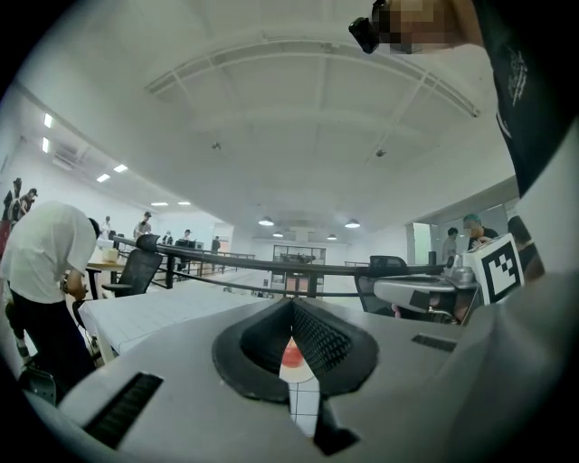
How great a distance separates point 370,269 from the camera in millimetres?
916

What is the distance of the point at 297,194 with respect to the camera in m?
4.701

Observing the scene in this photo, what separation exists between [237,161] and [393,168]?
13.764ft

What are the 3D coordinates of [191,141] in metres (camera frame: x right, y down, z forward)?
(-2.227, -2.008, 2.335)

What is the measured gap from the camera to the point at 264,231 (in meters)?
6.220

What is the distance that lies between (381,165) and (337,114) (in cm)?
183.5

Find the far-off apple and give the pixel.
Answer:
(289,353)

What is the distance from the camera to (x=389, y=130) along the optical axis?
205.2 cm

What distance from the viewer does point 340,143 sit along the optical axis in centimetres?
264.0

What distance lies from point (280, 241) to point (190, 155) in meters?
4.744

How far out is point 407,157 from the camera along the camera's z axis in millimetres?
2512

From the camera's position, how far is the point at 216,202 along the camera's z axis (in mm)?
3876

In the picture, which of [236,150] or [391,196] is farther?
[391,196]

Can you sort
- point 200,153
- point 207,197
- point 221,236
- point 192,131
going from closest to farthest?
point 192,131, point 200,153, point 207,197, point 221,236

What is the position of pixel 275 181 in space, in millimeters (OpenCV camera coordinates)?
(-478, -1555, 4118)

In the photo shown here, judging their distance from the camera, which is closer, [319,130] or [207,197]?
[319,130]

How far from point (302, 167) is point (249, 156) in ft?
4.707

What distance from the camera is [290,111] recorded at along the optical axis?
81.24 inches
